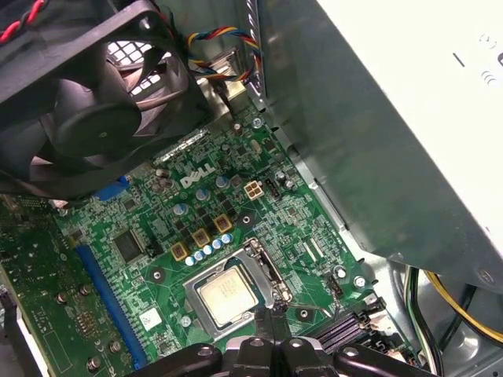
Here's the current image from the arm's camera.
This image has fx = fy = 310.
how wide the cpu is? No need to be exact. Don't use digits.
thirty-three millimetres
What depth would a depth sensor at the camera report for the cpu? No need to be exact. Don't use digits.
two hundred twelve millimetres
